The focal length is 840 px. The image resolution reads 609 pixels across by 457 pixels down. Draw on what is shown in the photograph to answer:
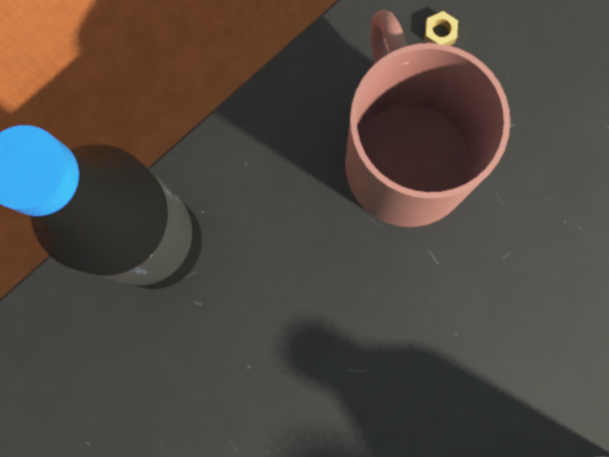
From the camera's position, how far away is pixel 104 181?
349mm

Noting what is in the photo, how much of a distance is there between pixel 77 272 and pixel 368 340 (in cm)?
18.6

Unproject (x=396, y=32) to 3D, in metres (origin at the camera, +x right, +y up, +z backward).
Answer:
(0.049, 0.103, -0.442)

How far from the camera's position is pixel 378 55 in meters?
0.500

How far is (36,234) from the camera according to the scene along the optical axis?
0.380 meters

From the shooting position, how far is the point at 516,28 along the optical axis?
53.8 cm

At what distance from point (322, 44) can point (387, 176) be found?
96 millimetres

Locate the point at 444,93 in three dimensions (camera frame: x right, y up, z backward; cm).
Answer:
(8.2, 7.8, -49.0)

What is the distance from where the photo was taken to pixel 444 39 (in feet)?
1.732

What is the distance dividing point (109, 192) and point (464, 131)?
0.246 metres

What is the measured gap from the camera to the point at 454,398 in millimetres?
510

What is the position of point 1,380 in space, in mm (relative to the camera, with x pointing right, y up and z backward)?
(-186, -93, -518)

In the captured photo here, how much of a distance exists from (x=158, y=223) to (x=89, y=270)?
1.48 inches

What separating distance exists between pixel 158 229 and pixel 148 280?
0.079 metres

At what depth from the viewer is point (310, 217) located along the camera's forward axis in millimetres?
526

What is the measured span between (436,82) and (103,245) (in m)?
0.216

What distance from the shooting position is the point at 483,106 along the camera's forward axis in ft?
1.490

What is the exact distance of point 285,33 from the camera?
1014mm
